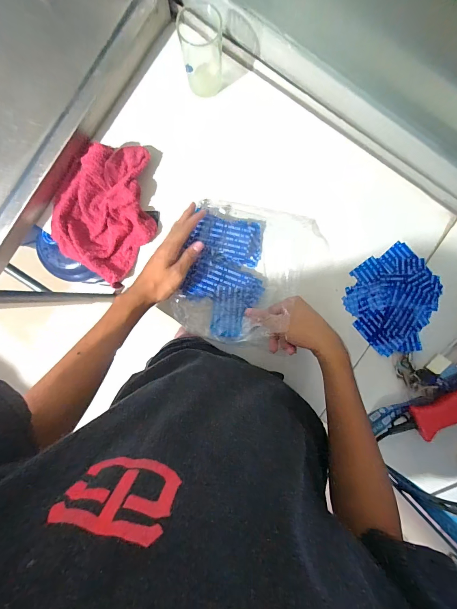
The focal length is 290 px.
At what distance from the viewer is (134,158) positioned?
1.544ft

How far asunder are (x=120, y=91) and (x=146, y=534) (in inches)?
22.71

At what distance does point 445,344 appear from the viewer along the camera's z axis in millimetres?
488

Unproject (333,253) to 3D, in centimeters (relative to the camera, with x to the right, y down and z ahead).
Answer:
(17.9, -8.7, 50.0)

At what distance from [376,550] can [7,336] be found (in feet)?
5.464

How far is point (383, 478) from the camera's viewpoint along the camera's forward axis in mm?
348

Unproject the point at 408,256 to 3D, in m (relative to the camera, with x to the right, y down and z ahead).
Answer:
(0.304, -0.081, 0.496)

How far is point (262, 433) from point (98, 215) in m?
0.418

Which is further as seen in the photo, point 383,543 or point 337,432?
point 337,432

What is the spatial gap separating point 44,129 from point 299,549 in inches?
24.42

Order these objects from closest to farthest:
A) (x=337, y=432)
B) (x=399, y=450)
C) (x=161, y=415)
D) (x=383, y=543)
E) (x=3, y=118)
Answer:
(x=161, y=415)
(x=383, y=543)
(x=337, y=432)
(x=3, y=118)
(x=399, y=450)

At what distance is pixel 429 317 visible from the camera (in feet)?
1.618

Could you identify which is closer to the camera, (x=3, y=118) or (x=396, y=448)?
(x=3, y=118)

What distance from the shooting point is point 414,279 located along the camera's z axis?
1.623 feet

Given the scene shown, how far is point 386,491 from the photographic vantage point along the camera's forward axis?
1.125 ft

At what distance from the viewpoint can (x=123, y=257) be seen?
19.27 inches

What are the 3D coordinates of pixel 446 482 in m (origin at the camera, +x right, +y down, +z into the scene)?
(0.365, 0.299, 0.493)

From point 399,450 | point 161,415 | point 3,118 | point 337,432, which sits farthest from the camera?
point 399,450

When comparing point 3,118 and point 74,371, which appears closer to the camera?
point 74,371

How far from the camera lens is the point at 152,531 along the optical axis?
6.26 inches

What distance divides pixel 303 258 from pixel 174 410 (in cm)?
33.6

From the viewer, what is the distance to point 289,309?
416mm

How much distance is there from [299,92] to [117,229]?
0.377 m
